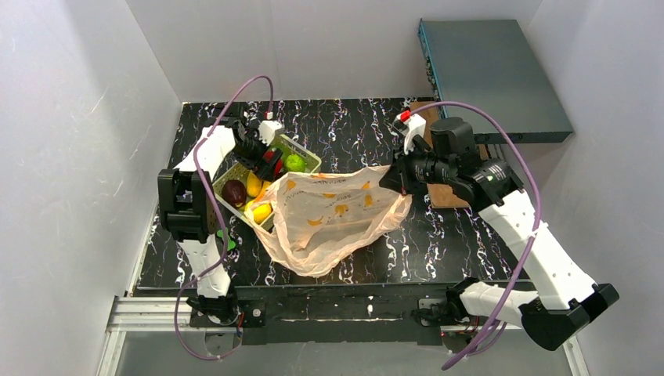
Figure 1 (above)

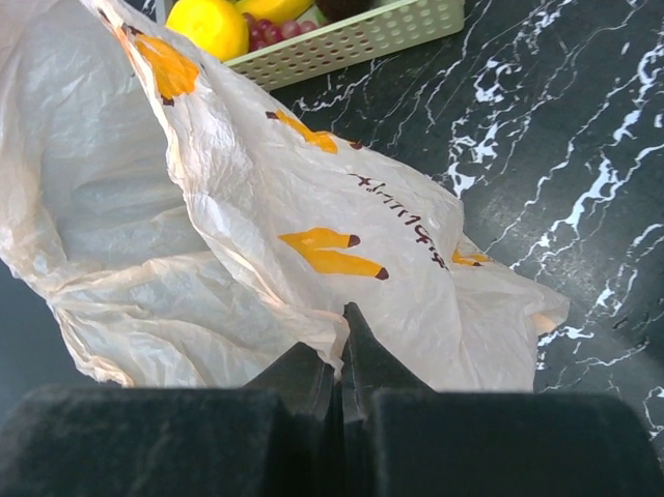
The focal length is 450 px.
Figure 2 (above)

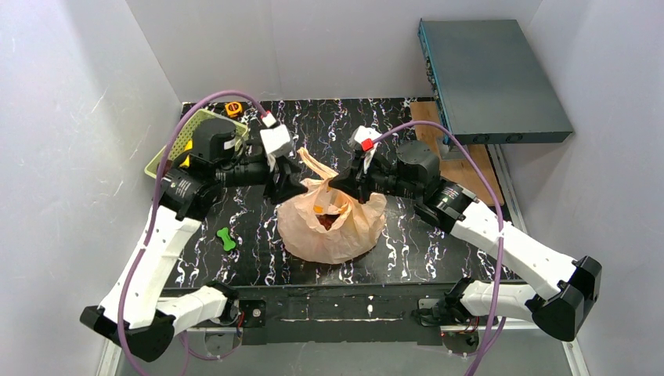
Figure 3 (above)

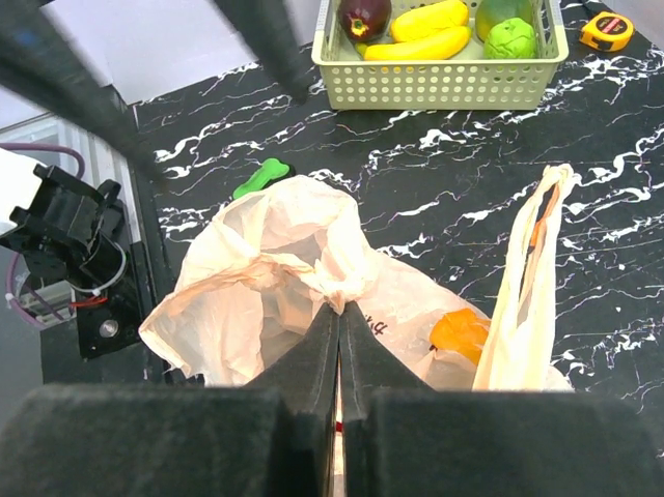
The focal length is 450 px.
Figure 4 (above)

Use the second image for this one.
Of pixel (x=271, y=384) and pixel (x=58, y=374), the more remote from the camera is pixel (x=58, y=374).
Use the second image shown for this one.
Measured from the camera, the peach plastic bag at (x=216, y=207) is 113 millimeters away.
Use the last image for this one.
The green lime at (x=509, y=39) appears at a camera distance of 549 millimeters.
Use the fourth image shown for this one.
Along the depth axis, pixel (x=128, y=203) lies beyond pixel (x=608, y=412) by 539 millimeters.
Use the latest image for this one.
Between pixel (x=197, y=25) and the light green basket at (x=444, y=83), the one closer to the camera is the light green basket at (x=444, y=83).
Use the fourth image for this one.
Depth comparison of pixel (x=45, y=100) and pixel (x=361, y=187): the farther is pixel (x=361, y=187).
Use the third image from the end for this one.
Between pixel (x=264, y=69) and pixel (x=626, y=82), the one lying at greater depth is pixel (x=264, y=69).
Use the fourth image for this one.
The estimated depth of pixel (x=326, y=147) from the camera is 581 millimeters.
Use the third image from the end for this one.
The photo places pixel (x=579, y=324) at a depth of 370 millimeters.
